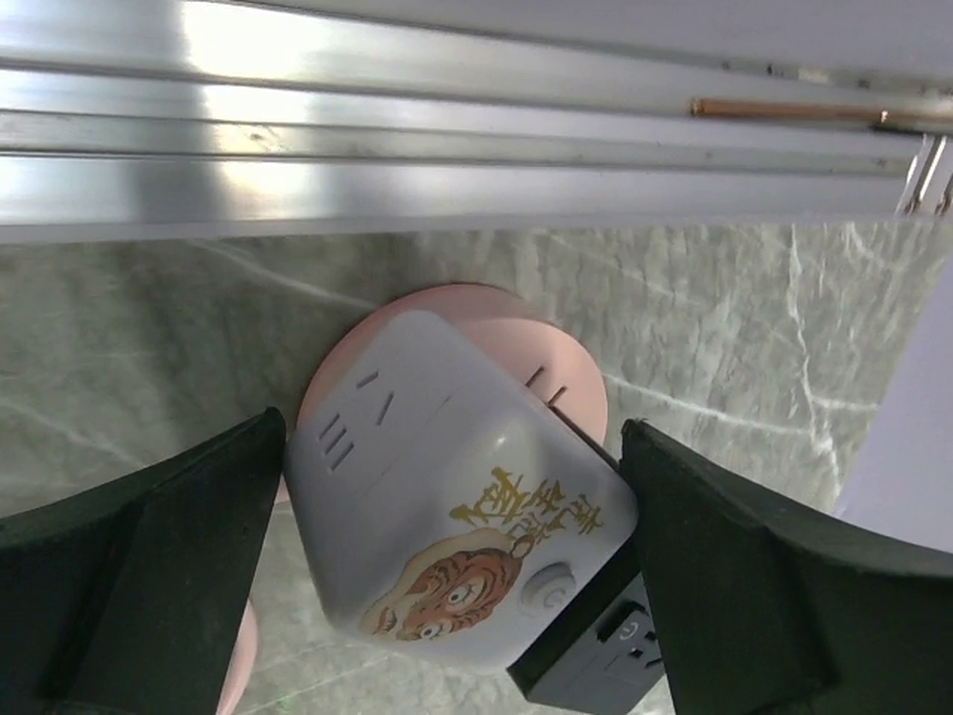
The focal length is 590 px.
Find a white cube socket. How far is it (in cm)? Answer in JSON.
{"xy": [454, 513], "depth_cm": 10.4}
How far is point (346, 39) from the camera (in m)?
0.154
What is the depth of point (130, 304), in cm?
14.7
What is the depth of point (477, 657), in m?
0.123
